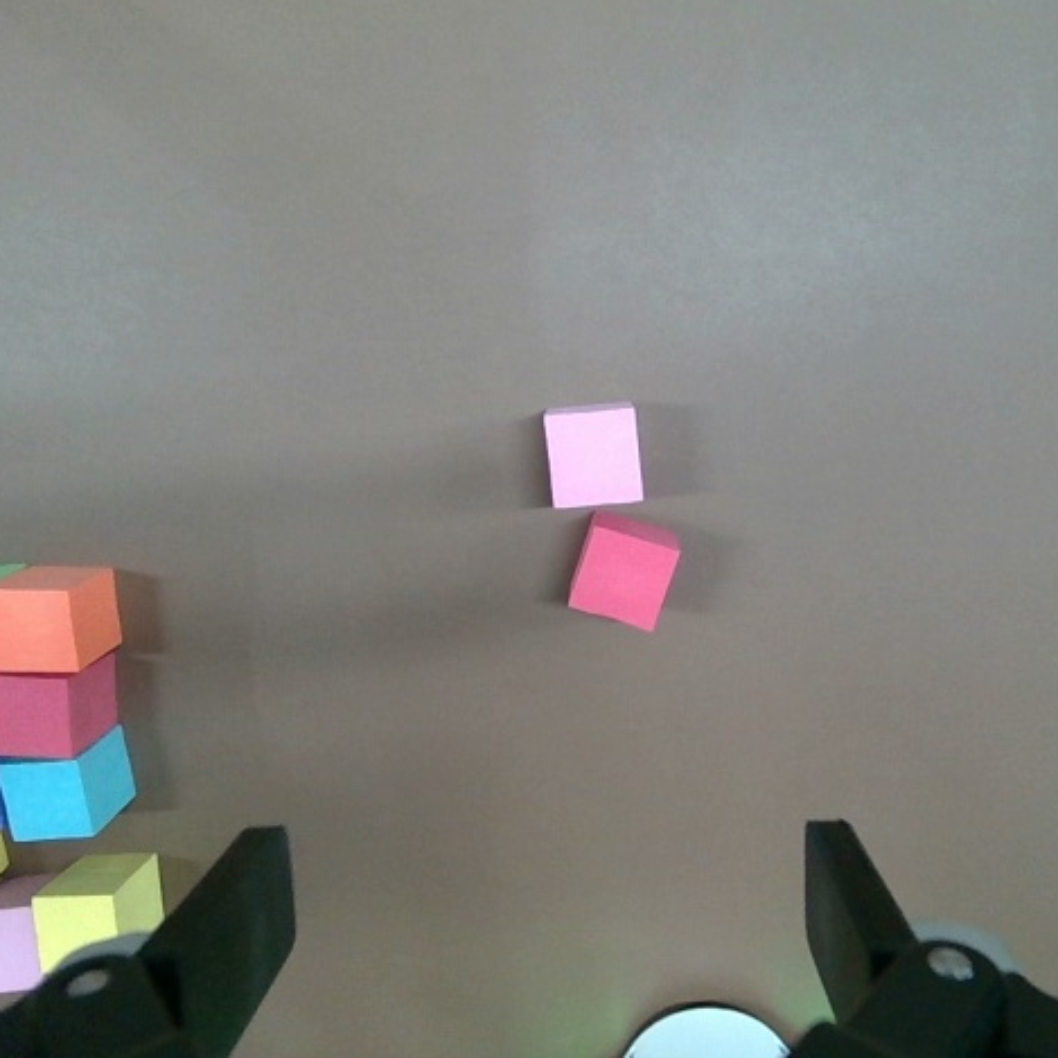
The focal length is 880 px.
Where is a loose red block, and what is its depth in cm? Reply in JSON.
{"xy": [623, 571], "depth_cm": 58.4}
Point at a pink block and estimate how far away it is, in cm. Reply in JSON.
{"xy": [596, 454], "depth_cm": 56.1}
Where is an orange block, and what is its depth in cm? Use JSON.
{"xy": [50, 619], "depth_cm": 59.0}
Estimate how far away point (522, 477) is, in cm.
62.8
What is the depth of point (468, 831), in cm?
68.8
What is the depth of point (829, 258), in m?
0.59
